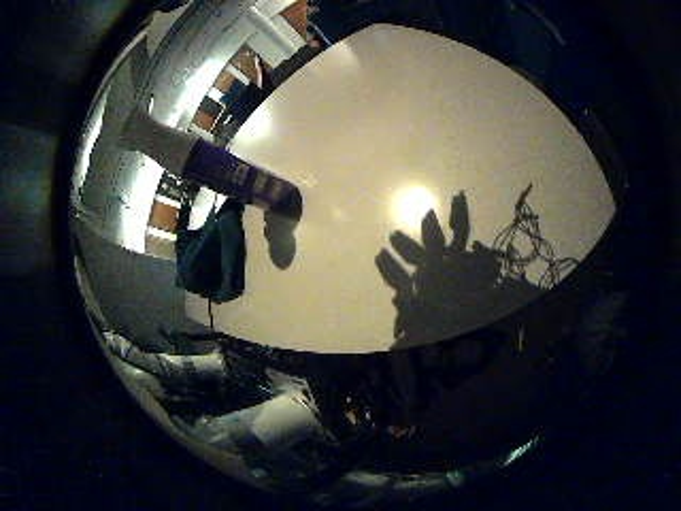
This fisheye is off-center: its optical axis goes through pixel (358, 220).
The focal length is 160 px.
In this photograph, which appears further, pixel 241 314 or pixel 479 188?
pixel 241 314

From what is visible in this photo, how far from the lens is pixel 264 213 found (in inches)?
9.98

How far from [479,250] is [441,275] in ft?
0.121

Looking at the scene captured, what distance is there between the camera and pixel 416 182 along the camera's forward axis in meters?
0.147

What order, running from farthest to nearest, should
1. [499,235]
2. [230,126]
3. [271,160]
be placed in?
[230,126] → [271,160] → [499,235]

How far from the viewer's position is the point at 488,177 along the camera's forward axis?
11.6 centimetres

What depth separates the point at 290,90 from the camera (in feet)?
1.337

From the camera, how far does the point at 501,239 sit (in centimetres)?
10.0

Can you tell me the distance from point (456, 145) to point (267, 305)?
0.314 metres

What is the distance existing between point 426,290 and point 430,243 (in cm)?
3.9

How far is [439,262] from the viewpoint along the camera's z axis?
0.118 meters

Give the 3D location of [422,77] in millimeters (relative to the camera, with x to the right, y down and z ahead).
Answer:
(92, -205, 185)

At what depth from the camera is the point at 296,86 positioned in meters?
0.394

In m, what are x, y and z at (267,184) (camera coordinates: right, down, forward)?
(-0.111, -0.034, 0.170)

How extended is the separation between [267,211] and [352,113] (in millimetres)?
213

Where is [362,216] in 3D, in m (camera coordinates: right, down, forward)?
(0.001, 0.003, 0.163)

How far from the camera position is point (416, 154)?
6.11 inches

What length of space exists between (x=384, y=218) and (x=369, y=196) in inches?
1.15

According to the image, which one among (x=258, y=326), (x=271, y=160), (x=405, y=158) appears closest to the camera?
(x=405, y=158)

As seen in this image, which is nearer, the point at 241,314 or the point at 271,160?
the point at 241,314

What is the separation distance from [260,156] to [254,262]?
0.254m

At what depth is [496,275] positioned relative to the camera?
9.4 centimetres

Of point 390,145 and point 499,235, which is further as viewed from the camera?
point 390,145
